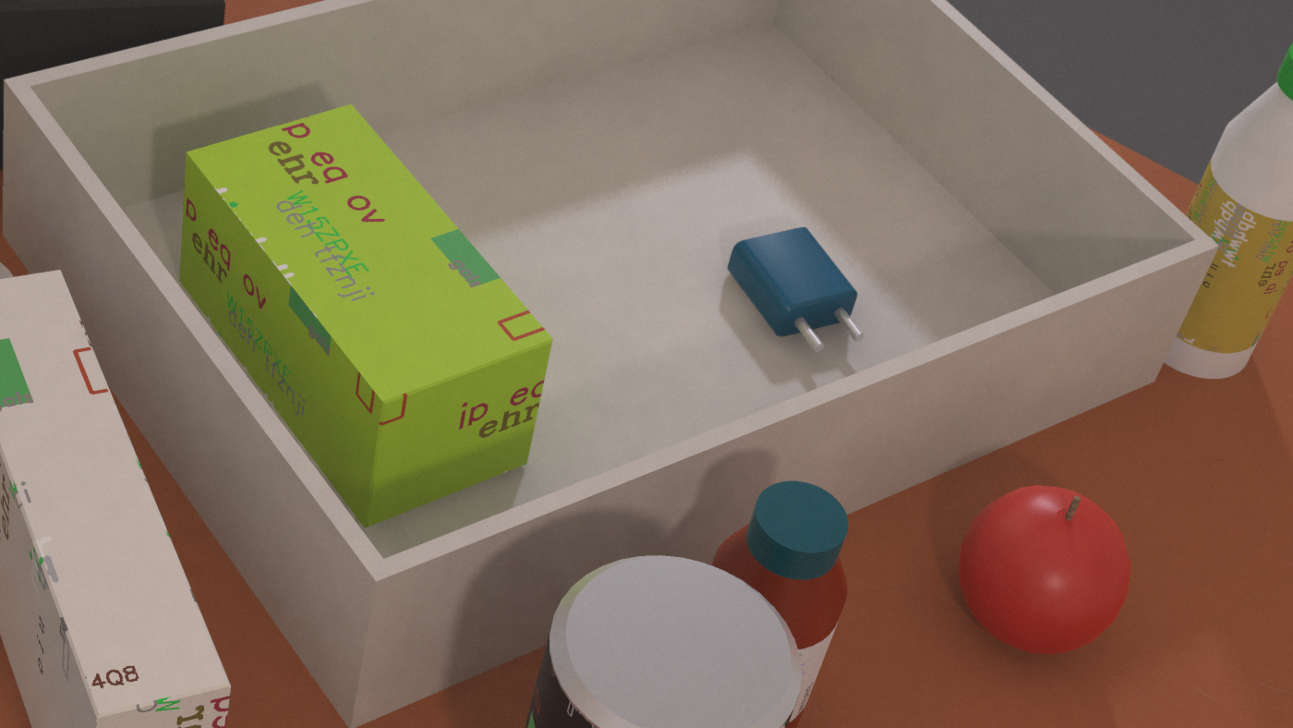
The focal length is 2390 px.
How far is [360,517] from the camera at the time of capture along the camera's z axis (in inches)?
32.93

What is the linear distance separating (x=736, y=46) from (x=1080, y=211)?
7.55 inches

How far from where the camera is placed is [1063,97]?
2612 millimetres

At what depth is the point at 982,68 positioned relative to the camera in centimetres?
99.5

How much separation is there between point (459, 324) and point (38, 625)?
18.5 centimetres

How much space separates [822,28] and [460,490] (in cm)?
32.6

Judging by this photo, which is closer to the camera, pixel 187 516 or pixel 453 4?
pixel 187 516

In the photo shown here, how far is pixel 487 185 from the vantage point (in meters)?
0.98

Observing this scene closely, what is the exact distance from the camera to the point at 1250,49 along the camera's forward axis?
275.2 cm

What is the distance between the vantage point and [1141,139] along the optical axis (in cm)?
258.4

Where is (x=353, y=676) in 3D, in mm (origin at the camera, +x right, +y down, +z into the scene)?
(-93, 100, 763)

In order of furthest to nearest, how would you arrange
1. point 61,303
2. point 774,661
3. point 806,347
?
point 806,347 → point 61,303 → point 774,661

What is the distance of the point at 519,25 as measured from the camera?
3.267ft

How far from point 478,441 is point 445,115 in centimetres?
21.3

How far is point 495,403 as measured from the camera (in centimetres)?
83.1

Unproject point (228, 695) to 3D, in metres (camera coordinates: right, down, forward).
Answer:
(-0.118, 0.094, 0.678)

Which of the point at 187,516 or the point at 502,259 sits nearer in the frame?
the point at 187,516
